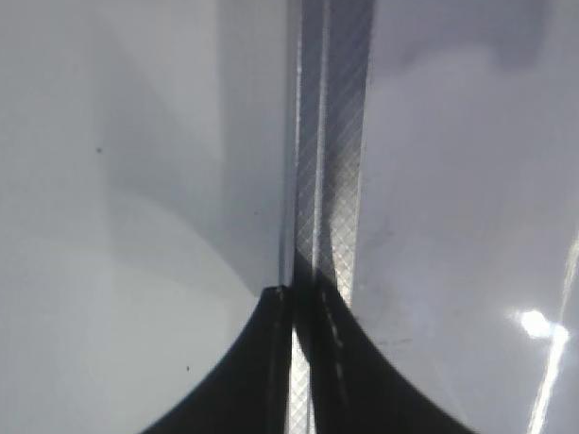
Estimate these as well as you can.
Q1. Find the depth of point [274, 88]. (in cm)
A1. 11 centimetres

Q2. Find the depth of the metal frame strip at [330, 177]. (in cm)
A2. 12 centimetres

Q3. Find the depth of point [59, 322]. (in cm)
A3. 12 centimetres

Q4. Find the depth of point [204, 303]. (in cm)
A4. 13 centimetres

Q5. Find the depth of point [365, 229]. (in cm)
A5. 13 centimetres

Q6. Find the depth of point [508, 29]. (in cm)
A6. 12 centimetres

